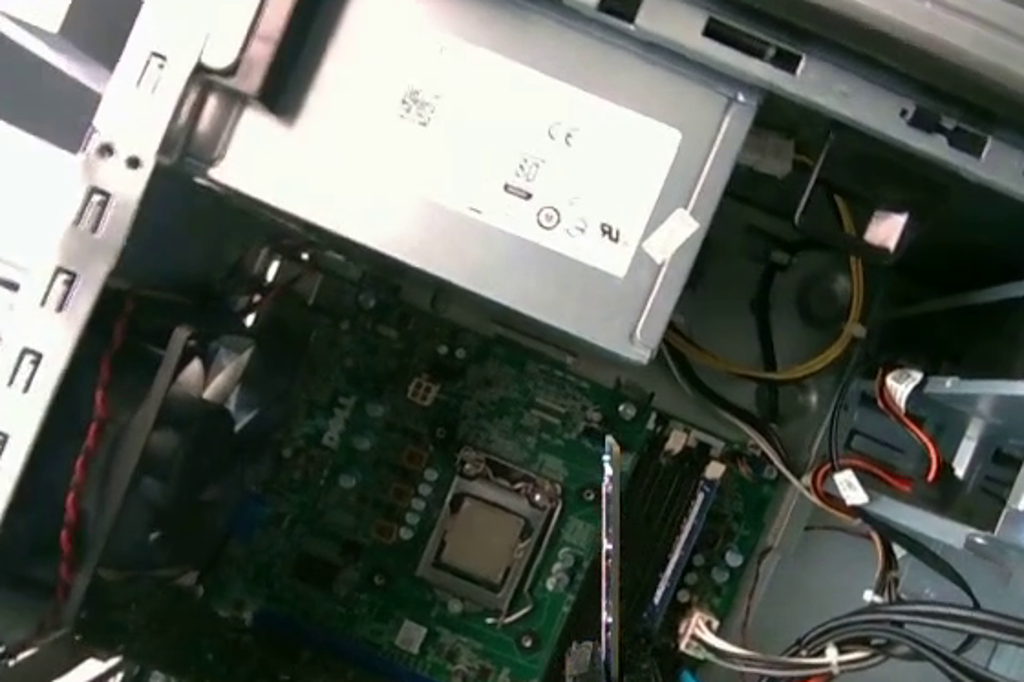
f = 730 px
**Question:** For the CPU socket, is its width over 9.7 centimeters? True or false?
**Answer:** false

**Question:** In this picture, how far from the camera is the CPU socket? Round it. Tell me briefly.
**Answer:** The depth of the CPU socket is 33 centimeters.

